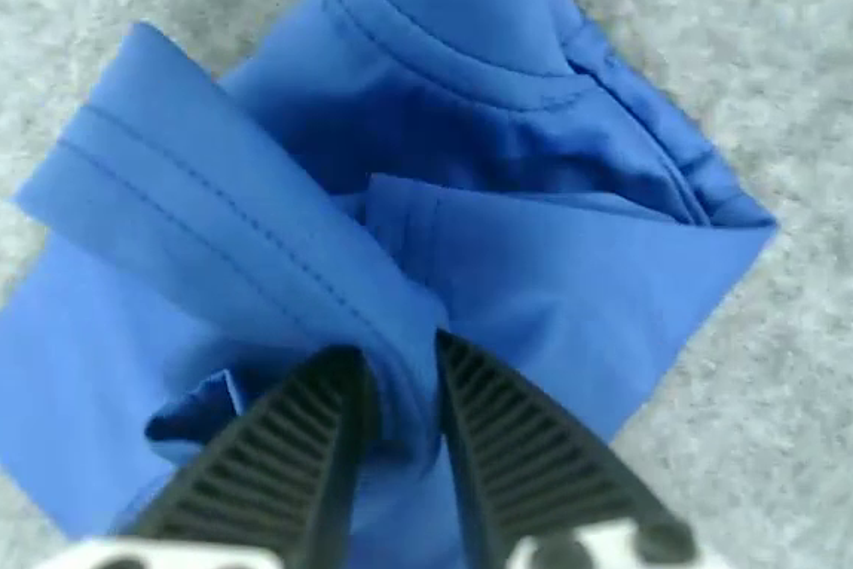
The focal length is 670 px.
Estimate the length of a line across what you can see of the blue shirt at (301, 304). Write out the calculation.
True size ≈ 18.1 cm
Edges: (70, 536), (587, 19)
Size in the image = sqrt((587 - 70)^2 + (536 - 19)^2) = 731 px
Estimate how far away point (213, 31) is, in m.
0.172
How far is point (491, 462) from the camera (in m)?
0.092
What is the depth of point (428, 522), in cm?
15.8
